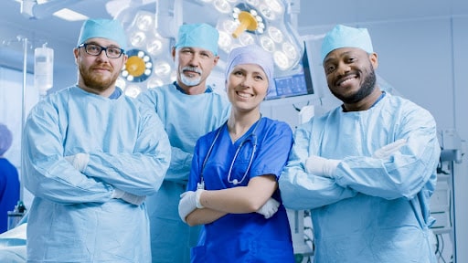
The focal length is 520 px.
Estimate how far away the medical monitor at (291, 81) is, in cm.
270.9
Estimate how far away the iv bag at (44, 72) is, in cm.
337.9
